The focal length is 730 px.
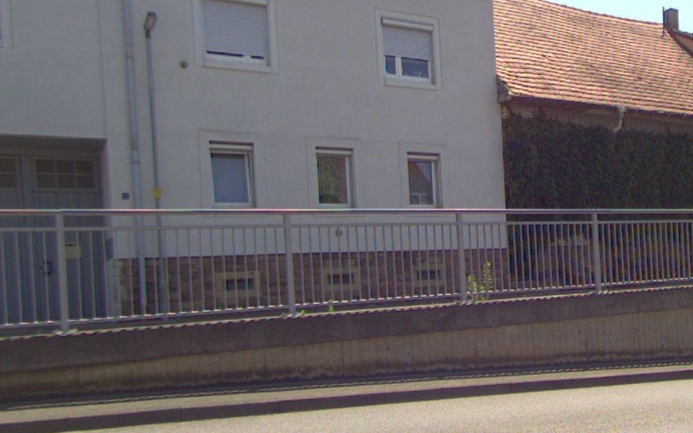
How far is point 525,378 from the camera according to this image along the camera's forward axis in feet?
30.3

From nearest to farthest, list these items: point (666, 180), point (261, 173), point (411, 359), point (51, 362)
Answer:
point (51, 362) < point (411, 359) < point (261, 173) < point (666, 180)

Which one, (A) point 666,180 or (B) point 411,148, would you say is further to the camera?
(A) point 666,180

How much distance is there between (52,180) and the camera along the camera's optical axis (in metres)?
15.9

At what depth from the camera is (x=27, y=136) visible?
14611 millimetres

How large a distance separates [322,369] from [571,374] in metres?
3.36

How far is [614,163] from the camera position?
1923 centimetres

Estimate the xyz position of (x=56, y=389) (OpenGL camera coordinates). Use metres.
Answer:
(-3.04, -1.82, -8.49)

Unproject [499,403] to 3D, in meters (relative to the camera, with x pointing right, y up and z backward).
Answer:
(1.73, -2.06, -8.09)

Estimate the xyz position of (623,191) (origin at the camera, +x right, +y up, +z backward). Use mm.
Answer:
(7581, 716, -19174)

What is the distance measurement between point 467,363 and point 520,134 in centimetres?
915

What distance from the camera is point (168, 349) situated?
8803mm

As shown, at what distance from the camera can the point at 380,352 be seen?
9.77 meters

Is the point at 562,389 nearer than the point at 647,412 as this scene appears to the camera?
No

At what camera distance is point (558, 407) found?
775 cm

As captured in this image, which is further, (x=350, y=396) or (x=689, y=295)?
(x=689, y=295)

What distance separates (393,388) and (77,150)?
988 centimetres

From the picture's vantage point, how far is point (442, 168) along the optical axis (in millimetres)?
17397

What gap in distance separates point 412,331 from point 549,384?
6.53 feet

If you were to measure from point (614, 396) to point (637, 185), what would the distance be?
1249 centimetres

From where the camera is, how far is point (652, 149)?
780 inches

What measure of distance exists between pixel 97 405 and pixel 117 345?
0.80 m

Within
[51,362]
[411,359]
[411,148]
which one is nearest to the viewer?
[51,362]
